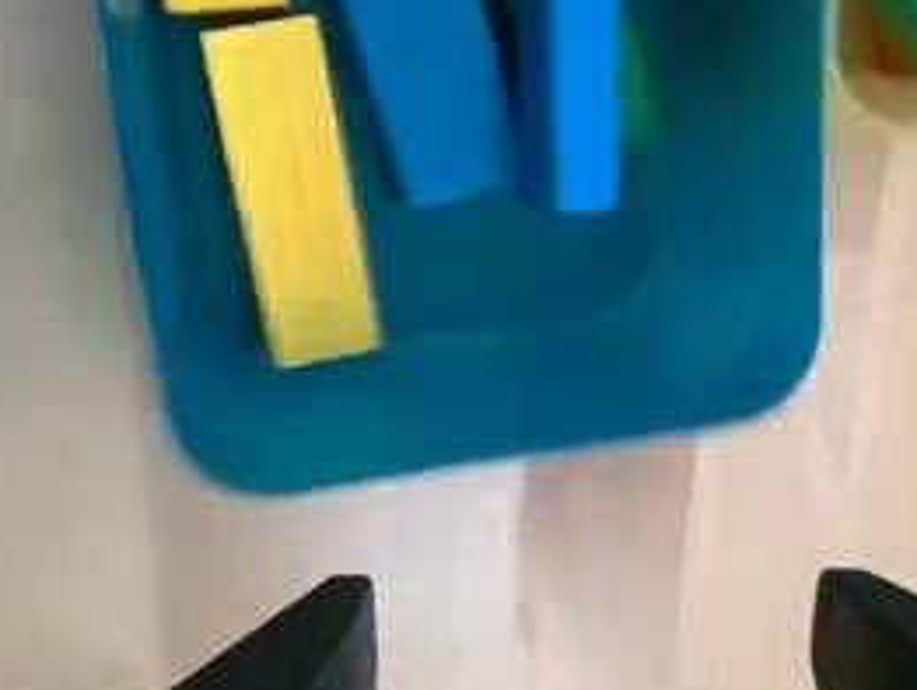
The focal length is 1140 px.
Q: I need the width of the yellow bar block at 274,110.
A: 23 millimeters.
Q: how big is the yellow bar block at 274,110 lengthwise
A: 70 millimeters.
